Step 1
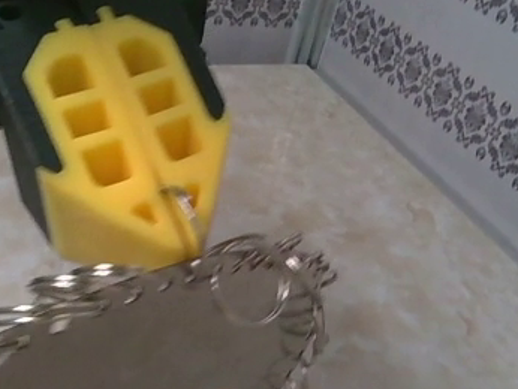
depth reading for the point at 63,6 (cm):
15.0
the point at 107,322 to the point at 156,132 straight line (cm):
4.8
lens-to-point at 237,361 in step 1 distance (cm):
16.0
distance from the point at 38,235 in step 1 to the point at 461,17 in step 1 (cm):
53.2
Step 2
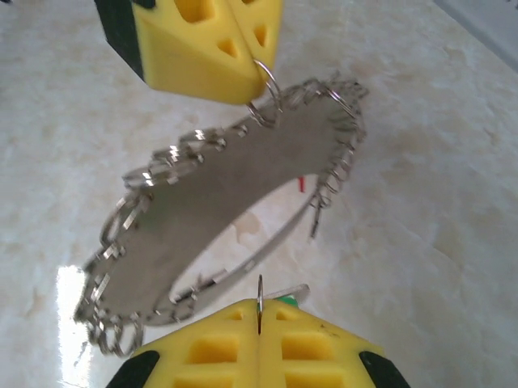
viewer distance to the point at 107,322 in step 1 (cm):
12.4
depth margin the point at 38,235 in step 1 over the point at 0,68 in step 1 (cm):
35.2
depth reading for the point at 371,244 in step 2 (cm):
30.1
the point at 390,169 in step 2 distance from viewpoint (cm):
34.6
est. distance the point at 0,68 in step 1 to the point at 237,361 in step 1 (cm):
9.6
